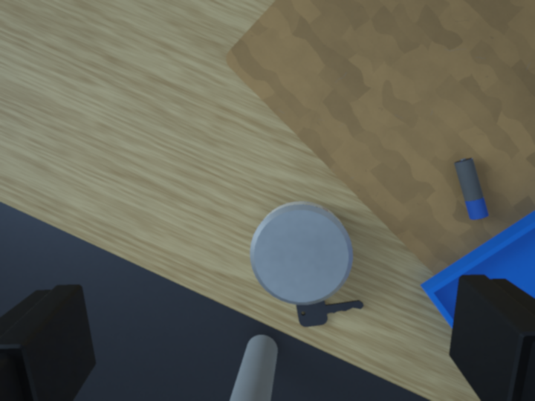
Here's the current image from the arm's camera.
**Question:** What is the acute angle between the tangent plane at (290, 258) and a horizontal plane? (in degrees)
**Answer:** 0 degrees

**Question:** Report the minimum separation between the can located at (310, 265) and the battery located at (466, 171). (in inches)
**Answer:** 4.0 inches

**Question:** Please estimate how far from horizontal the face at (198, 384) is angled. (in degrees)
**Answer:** 0 degrees

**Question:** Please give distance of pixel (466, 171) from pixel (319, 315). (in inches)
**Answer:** 6.9 inches

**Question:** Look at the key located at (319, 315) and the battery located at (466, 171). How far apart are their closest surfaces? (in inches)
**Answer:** 4.6 inches

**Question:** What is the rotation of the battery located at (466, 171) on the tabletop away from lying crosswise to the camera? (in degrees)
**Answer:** 72 degrees

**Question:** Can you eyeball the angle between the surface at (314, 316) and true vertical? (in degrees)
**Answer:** 90 degrees

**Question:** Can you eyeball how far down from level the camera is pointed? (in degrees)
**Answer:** 82 degrees

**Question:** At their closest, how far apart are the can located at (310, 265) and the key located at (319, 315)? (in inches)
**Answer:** 0.2 inches

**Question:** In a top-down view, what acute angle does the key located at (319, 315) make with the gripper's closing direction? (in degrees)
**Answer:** 9 degrees

